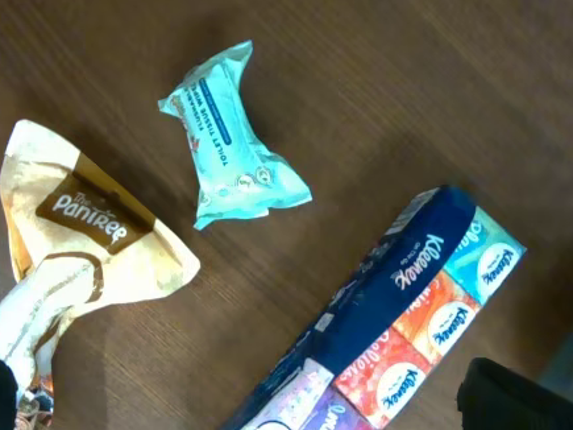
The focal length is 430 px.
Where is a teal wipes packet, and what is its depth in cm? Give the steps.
Location: (249, 184)
Edges: (204, 64), (254, 216)
Span in the image = √((254 - 204)² + (216 - 64)²) = 160 px
Real span ≈ 10.9 cm
Distance = focal length · real span / span in the image = 430 · 10.9 / 160 = 29.3 cm
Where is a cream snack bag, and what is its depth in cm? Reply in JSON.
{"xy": [100, 257], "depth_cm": 27.1}
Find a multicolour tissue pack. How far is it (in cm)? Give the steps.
Location: (347, 377)
Edges: (314, 319), (409, 399)
Span in the image = √((409 - 314)² + (399 - 319)²) = 124 px
Real span ≈ 8.0 cm
Distance = focal length · real span / span in the image = 430 · 8.0 / 124 = 27.7 cm
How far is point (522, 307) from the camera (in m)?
0.354
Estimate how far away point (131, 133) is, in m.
0.324
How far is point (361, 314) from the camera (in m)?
0.277
